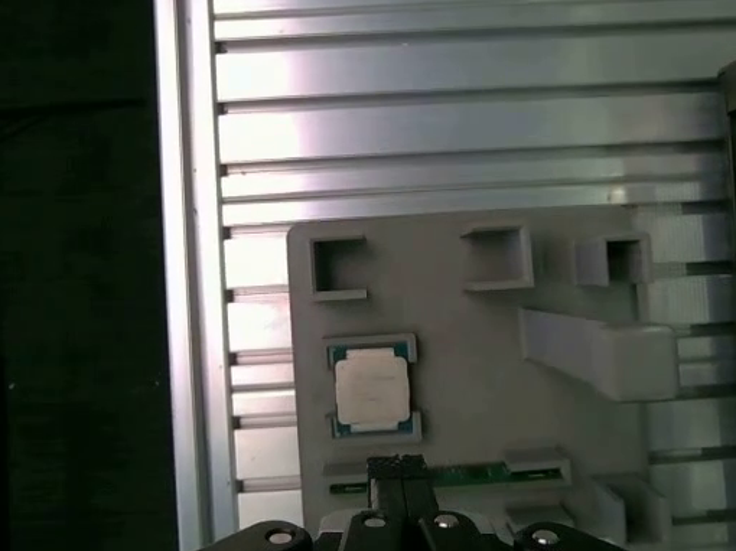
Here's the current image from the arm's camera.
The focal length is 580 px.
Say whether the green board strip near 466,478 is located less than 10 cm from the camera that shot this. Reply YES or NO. NO
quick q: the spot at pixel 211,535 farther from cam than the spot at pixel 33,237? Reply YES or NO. NO
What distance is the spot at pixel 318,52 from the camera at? Around 36.3 cm
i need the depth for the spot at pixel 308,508 Around 35.5 cm
